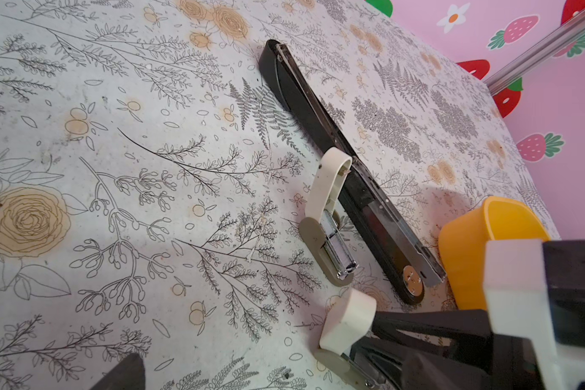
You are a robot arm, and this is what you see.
Question: To keep a napkin apart from the black stapler, which side of the photo, right or left, should it be placed on?
Answer: left

Question: If I widen the canvas only on the side opposite where the black stapler lies relative to the gripper, do I extend the left or right edge?
Answer: left

